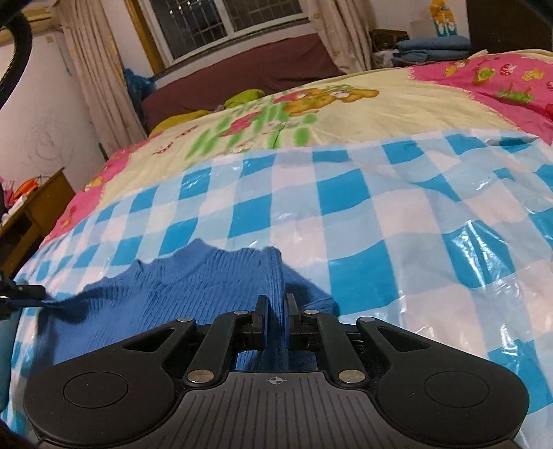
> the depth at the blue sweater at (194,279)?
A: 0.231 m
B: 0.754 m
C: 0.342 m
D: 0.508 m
A: 0.231 m
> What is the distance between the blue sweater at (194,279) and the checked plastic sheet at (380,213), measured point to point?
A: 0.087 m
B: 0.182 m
B: 0.182 m
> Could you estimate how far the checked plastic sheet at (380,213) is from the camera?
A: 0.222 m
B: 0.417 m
A: 0.222 m
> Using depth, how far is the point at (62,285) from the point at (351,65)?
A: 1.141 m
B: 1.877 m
B: 1.877 m
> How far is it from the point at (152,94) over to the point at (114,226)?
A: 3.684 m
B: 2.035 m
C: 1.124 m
B: 2.035 m
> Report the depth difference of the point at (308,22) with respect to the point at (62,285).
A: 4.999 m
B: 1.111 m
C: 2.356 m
B: 1.111 m
